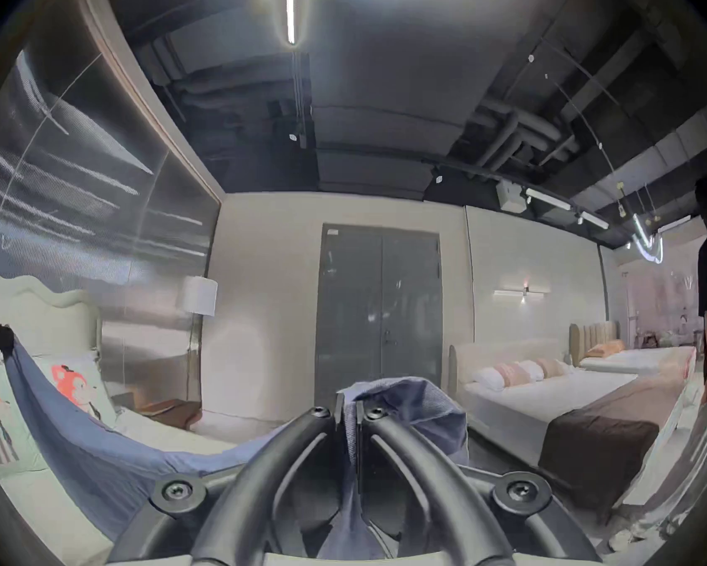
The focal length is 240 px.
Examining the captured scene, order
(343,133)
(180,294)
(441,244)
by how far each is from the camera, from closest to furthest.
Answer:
(180,294) < (343,133) < (441,244)

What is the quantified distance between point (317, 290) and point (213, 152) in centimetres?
278.3

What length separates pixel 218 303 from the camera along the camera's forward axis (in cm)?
245.1

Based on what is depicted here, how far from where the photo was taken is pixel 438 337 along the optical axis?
2.577 metres

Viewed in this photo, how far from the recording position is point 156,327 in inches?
62.17

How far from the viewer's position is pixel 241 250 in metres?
2.616

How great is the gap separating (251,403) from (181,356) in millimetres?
920

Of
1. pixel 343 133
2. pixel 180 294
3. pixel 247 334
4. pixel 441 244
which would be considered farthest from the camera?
pixel 441 244

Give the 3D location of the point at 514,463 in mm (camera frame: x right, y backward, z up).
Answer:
(1218, -1149, -1339)

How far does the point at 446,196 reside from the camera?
3000mm

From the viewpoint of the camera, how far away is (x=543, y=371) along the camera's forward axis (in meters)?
2.004

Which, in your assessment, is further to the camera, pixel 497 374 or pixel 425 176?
pixel 425 176

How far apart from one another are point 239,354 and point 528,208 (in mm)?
4731

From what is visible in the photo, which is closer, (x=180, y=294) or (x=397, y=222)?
(x=180, y=294)

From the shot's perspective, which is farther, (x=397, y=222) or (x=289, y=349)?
(x=397, y=222)

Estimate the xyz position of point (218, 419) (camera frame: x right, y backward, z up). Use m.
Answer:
(-1.463, -2.010, -1.449)

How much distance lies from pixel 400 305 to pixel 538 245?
2526 mm

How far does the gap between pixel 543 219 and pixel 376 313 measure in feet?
10.823

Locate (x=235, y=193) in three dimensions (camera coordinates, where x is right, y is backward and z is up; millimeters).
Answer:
(-1570, -2775, 1201)

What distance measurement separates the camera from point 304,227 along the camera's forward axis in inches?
107.62

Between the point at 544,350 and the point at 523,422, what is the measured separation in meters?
1.821

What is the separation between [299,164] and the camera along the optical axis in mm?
2927

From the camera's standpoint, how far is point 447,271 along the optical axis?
2.753 metres
